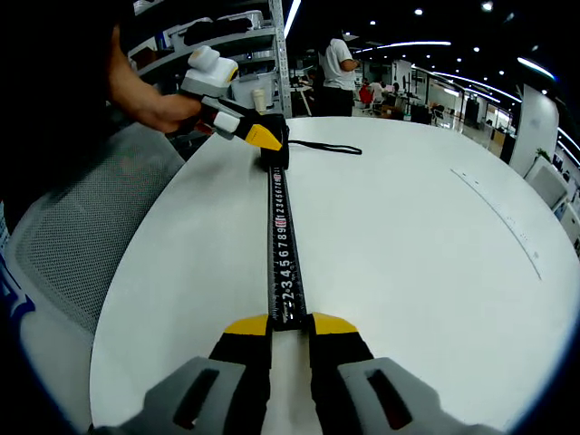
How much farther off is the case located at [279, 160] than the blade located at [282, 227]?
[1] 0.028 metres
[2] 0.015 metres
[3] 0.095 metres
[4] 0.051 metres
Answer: 3
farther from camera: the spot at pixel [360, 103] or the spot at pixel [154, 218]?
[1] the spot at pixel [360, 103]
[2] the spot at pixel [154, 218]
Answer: 1
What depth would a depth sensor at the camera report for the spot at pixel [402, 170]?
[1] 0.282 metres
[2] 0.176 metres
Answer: 1
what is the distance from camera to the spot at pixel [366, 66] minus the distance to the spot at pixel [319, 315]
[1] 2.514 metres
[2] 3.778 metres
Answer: 2
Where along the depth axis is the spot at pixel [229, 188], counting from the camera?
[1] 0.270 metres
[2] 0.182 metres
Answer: 1
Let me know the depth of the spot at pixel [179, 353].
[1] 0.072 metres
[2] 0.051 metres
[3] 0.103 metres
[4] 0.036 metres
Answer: 3
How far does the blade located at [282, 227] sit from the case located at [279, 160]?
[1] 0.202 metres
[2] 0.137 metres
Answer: 2
